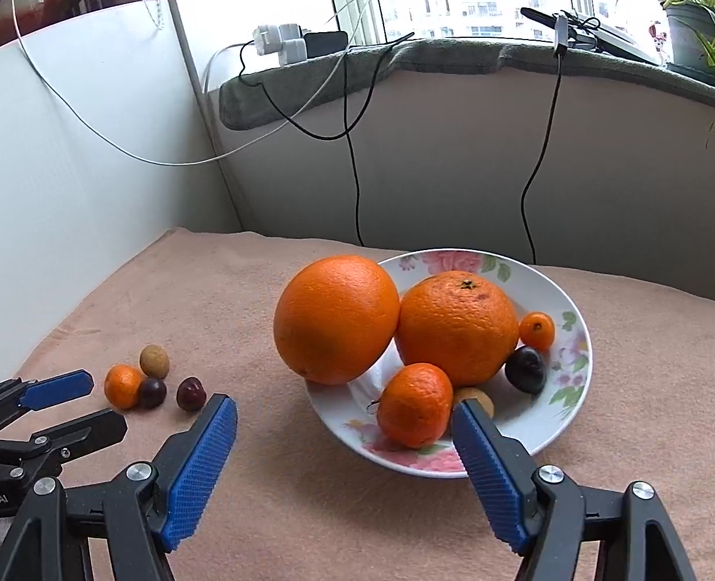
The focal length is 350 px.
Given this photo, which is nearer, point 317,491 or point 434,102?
point 317,491

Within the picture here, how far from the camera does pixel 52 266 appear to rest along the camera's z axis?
0.324 meters

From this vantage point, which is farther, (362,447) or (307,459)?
(307,459)

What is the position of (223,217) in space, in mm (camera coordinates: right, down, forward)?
(-243, -136, 603)

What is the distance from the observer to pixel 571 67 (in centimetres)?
26.6

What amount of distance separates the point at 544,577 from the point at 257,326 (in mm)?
275

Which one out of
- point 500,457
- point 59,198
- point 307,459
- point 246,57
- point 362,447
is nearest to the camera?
point 500,457

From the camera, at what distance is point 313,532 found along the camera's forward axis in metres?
0.150

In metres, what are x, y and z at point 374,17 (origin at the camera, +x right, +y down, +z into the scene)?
(0.067, -0.904, 0.911)

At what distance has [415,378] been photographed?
0.160 m

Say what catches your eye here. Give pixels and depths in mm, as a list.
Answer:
- plate (578, 359): 173 mm

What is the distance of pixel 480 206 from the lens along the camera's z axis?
0.414 m

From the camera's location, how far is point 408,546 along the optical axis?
13.8 centimetres

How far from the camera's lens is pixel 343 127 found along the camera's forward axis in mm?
427

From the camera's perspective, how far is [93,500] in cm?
5.5

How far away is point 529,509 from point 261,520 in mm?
153

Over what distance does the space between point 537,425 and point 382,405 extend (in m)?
0.081

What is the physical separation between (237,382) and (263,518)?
4.30 inches
